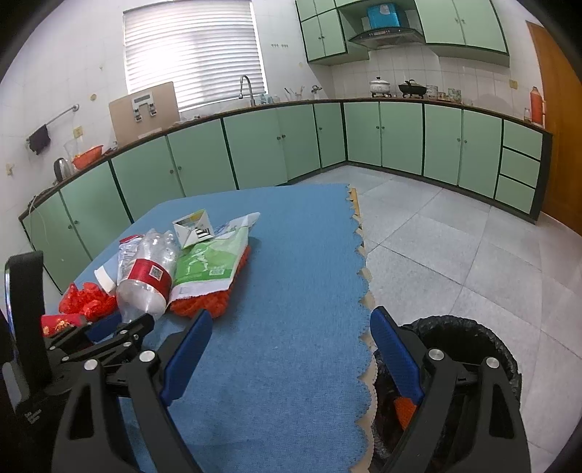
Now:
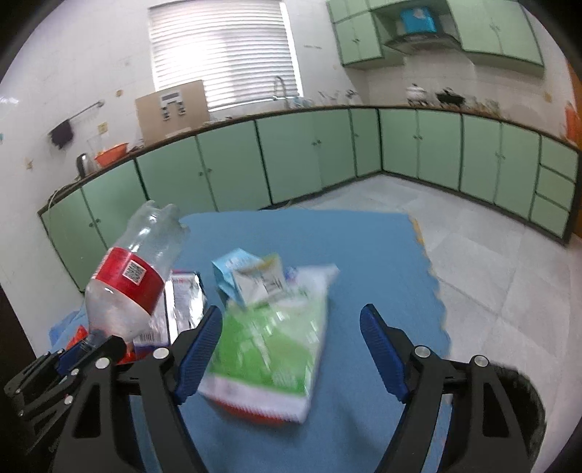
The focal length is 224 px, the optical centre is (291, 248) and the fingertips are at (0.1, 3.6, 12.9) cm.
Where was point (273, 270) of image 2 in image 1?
[203, 221]
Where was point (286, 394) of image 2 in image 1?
[218, 279]
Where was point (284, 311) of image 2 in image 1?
[218, 241]
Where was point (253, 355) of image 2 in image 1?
[197, 265]
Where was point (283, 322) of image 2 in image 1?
[217, 245]
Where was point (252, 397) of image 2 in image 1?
[195, 288]
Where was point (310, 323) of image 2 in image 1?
[236, 242]
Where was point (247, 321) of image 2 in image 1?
[194, 250]
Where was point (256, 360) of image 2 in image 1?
[199, 267]
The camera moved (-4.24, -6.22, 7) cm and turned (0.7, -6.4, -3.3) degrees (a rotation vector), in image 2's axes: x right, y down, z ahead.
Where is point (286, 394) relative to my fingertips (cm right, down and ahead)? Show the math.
In image 1: (218, 279)
Lens distortion: too large to triangulate
Depth by eye ≈ 11.6 cm
Right of the camera ≈ -0.3 cm
Down from the camera ≈ 9.0 cm
Offset = (right, down, depth) - fingertips = (-0.3, 9.0, 11.6) - (0.1, 3.6, 12.9) = (-0.4, 5.4, -1.3) cm
Is that point where the fingertips would close? no
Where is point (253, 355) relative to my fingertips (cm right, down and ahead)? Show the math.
In image 1: (197, 265)
Lens distortion: too large to triangulate
Depth by eye ≈ 14.6 cm
Right of the camera ≈ -2.7 cm
Down from the camera ≈ 7.7 cm
Offset = (right, down, depth) - fingertips = (-2.7, 7.7, 14.6) - (0.1, 3.6, 12.9) = (-2.8, 4.1, 1.7) cm
Is that point where the fingertips would close? no
